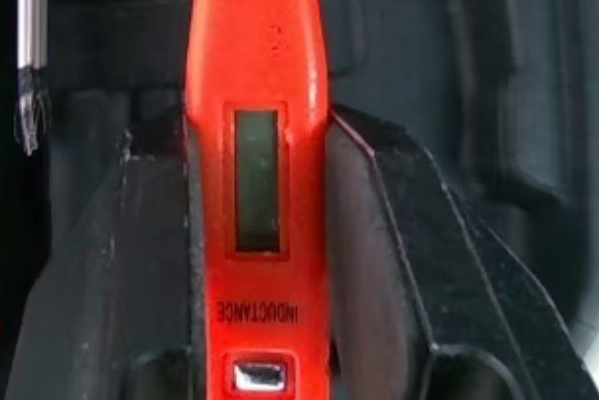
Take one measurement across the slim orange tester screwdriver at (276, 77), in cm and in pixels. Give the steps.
Real size ≈ 1.7 cm
Opposite edges: (186, 77), (328, 77)
Size in pixels = 328 - 186 = 142 px
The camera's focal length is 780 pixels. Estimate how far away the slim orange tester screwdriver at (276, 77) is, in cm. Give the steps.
Depth = focal length × real size / size in pixels = 780 × 1.7 / 142 = 9.3 cm
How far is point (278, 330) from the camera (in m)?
0.091
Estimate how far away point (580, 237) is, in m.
0.128
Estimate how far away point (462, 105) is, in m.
0.150
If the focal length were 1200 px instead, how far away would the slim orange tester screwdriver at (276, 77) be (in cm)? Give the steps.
Depth = focal length × real size / size in pixels = 1200 × 1.7 / 142 = 14.4 cm
